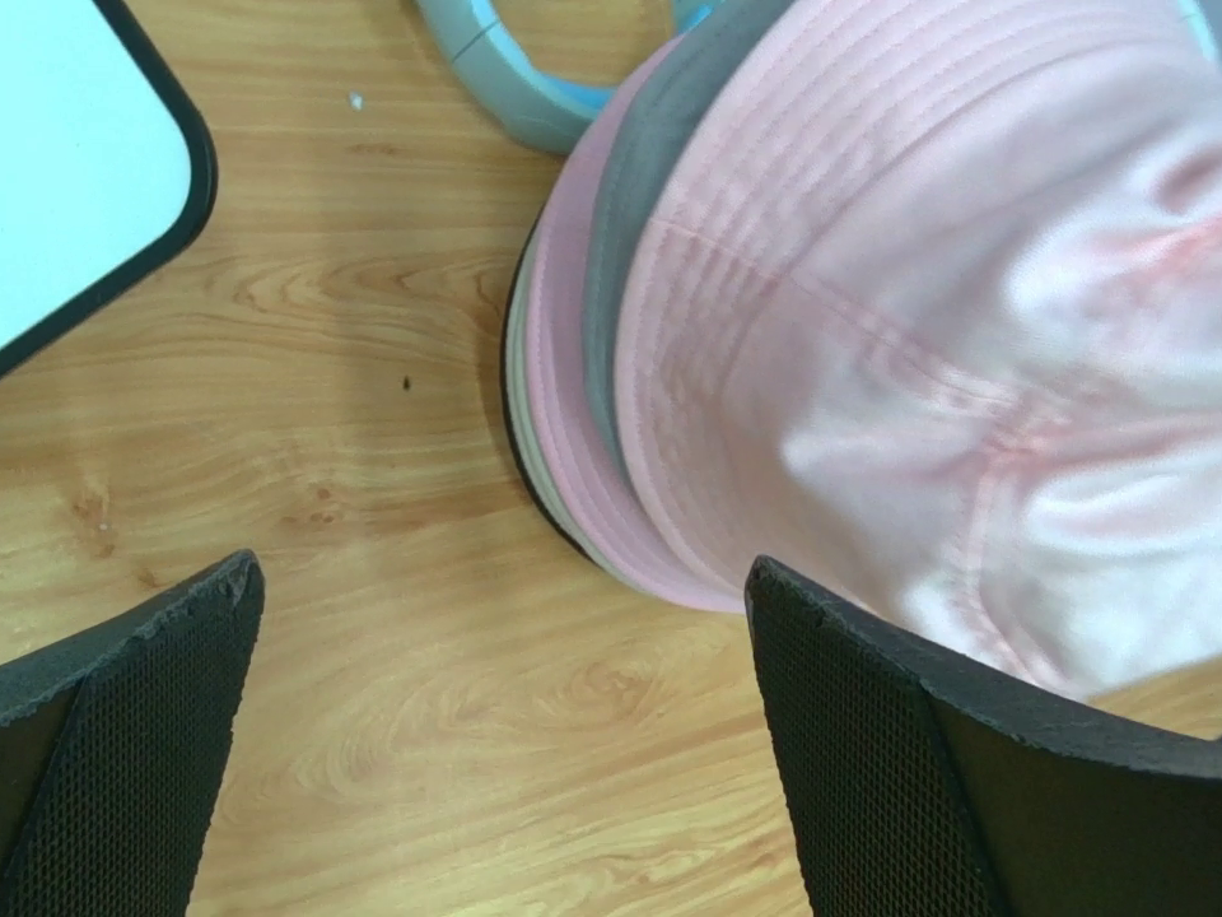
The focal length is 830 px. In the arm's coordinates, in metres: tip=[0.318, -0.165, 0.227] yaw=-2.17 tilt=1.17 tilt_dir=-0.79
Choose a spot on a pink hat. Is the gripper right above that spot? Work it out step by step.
Pink hat: at (923, 324)
Spot straight below the gripper: (295, 631)
Gap right in the picture ≈ 0.102 m
Gap up in the picture ≈ 0.064 m
Picture right, in the arm's axes = (cos(yaw), sin(yaw)) = (cos(-2.17), sin(-2.17)) = (-0.564, -0.826)
Picture up, in the arm's axes = (-sin(yaw), cos(yaw)) = (0.826, -0.564)
Move = gap right × picture right + gap up × picture up = 0.102 × (-0.564, -0.826) + 0.064 × (0.826, -0.564) = (-0.005, -0.120) m
Goal = tip + move = (0.318, -0.165) + (-0.005, -0.120) = (0.313, -0.285) m
Length of the move = √((-0.005)² + (-0.120)²) = 0.120 m
Lined up (within 0.02 m)? 0.120 ≥ 0.02, so no
